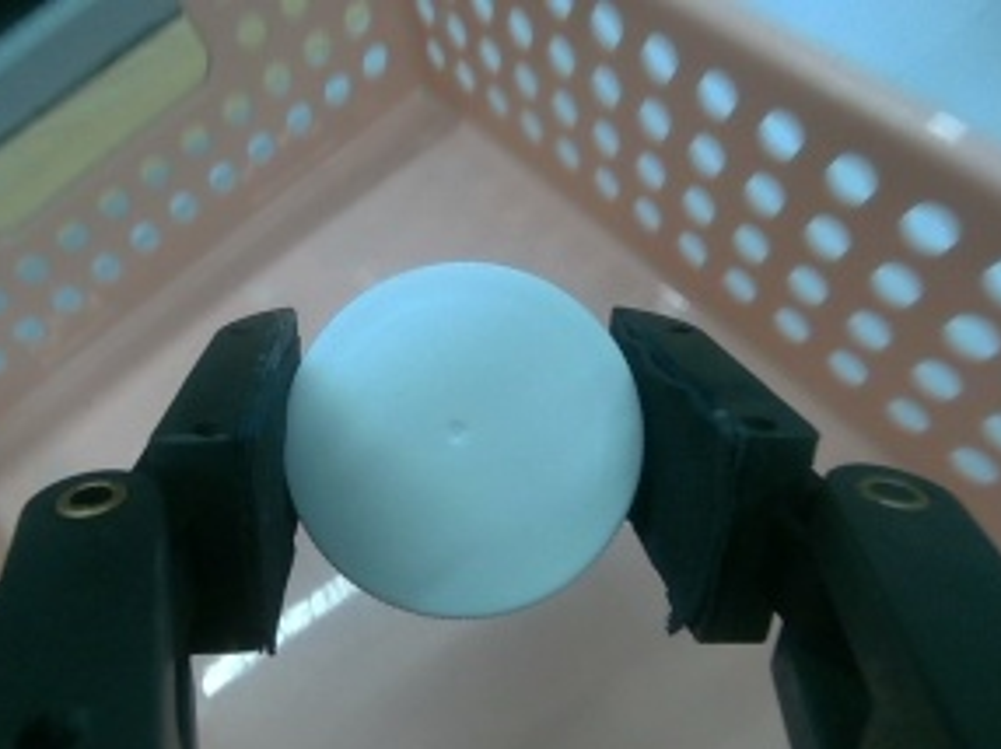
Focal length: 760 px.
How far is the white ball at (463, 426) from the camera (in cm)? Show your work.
Physical span ≈ 4.4 cm
Edges: (463, 264), (463, 617)
Apparent span = 617 - 264 = 353 px
Depth = focal length * physical span / apparent span = 760 * 4.4 / 353 = 9.5 cm
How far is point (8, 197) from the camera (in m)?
0.198
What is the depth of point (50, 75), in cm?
18.5
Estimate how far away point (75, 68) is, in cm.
18.7
